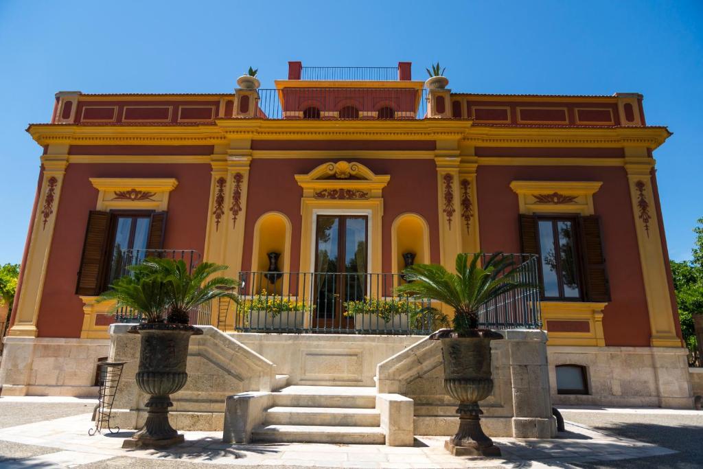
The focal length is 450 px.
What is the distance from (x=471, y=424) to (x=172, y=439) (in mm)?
3668

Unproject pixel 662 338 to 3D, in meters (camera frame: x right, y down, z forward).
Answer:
(7.47, 2.51, 10.73)

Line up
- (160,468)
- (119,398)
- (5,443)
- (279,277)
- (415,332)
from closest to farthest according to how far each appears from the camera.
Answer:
1. (160,468)
2. (5,443)
3. (119,398)
4. (415,332)
5. (279,277)

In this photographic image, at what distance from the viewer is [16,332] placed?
11094mm

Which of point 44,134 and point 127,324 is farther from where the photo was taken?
point 44,134

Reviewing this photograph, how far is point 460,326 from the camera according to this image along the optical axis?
18.6ft

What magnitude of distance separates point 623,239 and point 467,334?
8352mm

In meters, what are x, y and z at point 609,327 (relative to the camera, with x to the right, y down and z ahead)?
(6.31, 2.26, 10.90)

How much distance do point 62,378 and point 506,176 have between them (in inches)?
487

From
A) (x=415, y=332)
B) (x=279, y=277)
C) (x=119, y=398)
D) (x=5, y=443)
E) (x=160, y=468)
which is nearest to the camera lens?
(x=160, y=468)

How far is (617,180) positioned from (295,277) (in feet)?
29.4

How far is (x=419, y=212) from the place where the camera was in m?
11.6

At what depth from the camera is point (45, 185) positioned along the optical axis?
12.2 meters

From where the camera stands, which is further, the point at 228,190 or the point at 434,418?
the point at 228,190

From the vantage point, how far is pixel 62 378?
10.8 m

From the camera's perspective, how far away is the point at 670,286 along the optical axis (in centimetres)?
1125

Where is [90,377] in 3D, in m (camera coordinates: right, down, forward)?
(-6.35, 3.47, 10.85)

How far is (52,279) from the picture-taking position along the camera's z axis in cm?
1161

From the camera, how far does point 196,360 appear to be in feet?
21.8

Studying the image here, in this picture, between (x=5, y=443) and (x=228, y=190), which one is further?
(x=228, y=190)

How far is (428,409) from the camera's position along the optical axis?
639 cm

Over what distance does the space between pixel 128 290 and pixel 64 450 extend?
193 cm

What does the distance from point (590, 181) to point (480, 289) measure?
7920 mm
